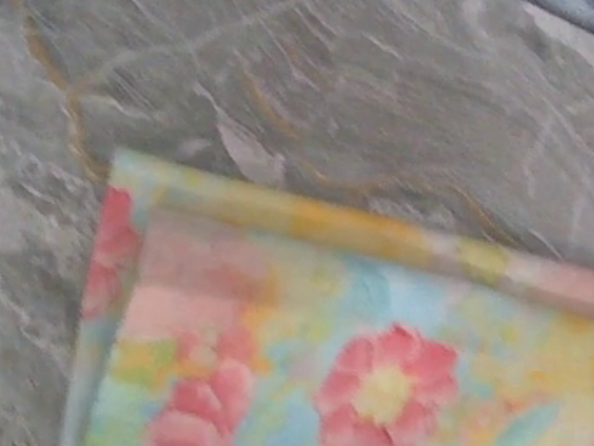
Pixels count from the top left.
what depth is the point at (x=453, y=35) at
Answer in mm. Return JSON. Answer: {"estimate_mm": 260}
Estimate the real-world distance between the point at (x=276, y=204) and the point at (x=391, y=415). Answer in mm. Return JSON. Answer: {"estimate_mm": 81}
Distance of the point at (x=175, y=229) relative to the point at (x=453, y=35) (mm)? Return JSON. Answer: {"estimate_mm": 132}
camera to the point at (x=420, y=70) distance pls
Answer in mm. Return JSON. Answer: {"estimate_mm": 255}
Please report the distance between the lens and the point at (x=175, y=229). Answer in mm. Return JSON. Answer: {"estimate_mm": 212}
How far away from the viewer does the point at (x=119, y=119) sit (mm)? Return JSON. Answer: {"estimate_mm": 220}
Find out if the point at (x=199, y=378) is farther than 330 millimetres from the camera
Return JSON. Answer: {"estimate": false}
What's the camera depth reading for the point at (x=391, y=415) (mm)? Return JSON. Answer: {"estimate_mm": 233}
